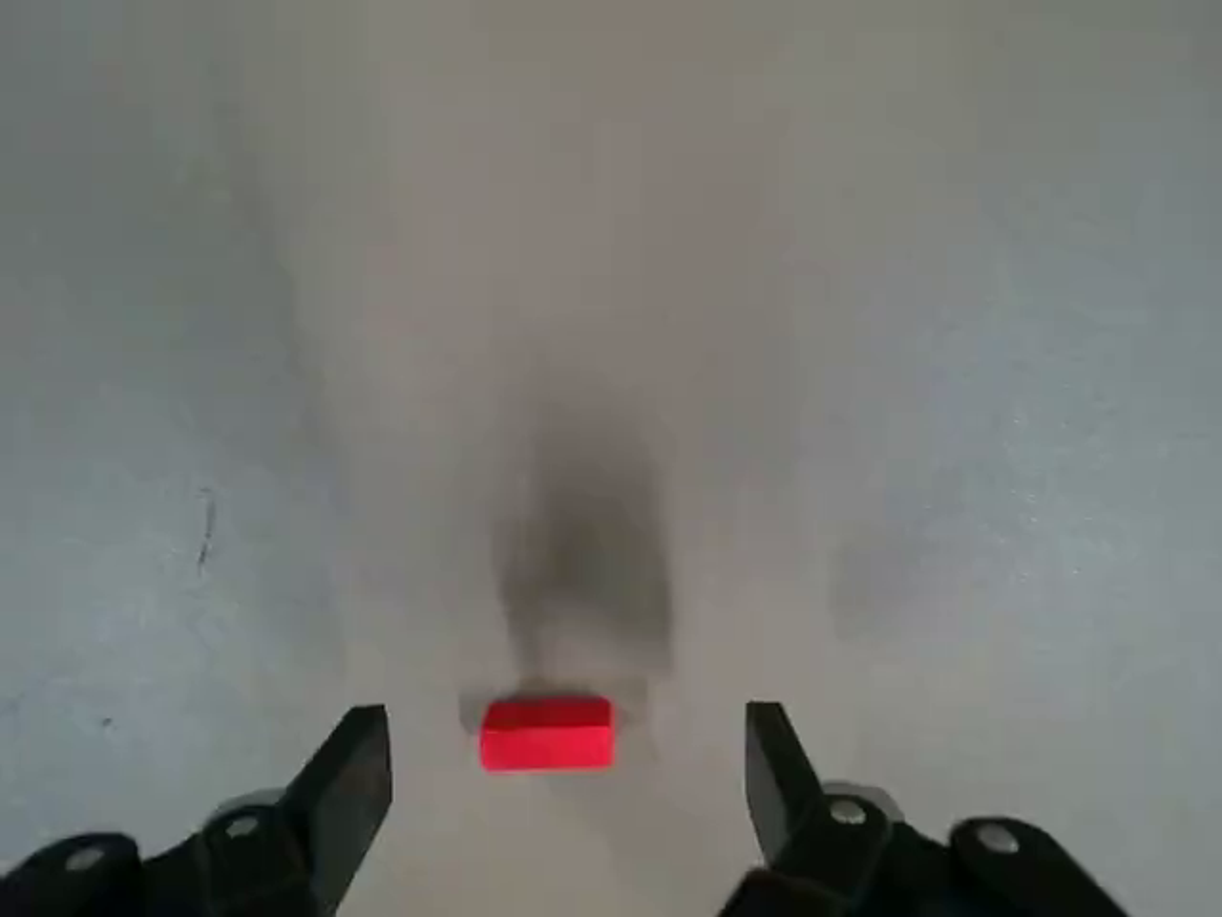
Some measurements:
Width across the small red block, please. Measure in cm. The small red block: about 1.7 cm.
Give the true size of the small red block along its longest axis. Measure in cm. Looks like 3.2 cm.
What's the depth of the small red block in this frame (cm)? Approximately 17.4 cm.
